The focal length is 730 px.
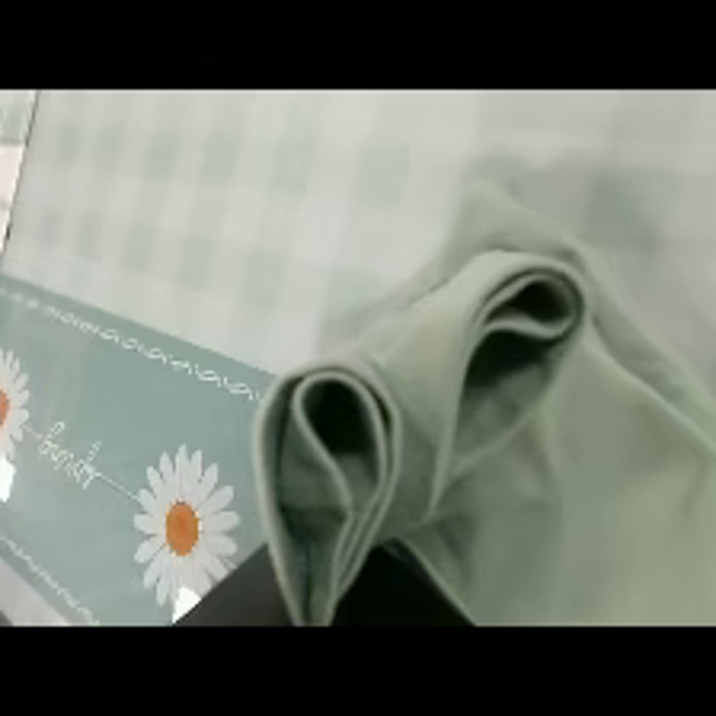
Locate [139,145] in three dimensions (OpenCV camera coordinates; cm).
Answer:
(-15.0, -22.1, 64.0)

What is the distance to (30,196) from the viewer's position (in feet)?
2.501

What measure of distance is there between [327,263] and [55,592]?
405 mm

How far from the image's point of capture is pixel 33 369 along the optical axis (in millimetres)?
728

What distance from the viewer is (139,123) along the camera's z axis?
2.110ft

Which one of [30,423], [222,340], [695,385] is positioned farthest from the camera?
[30,423]

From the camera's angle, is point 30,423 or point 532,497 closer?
point 532,497

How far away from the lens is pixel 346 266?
47.5 cm

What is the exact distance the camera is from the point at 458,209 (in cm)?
42.0

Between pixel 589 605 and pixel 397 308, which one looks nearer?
pixel 589 605

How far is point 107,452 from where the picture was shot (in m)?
0.632

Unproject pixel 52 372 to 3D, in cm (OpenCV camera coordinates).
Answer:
(-24.7, -2.5, 70.4)

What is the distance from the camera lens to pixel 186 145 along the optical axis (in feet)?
1.952

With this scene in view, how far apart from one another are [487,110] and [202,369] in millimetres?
270

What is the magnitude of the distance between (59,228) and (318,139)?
0.331m

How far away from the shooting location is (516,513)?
0.363 m

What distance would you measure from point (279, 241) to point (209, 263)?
0.074m

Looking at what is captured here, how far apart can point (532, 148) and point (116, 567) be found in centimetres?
44.7

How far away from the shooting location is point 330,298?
48.1 cm

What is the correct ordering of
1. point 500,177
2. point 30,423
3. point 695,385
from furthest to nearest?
1. point 30,423
2. point 500,177
3. point 695,385

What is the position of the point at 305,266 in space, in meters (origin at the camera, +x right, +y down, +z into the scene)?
(-0.004, -0.090, 0.499)

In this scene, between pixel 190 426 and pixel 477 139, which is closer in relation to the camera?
pixel 477 139

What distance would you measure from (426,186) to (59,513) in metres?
0.448
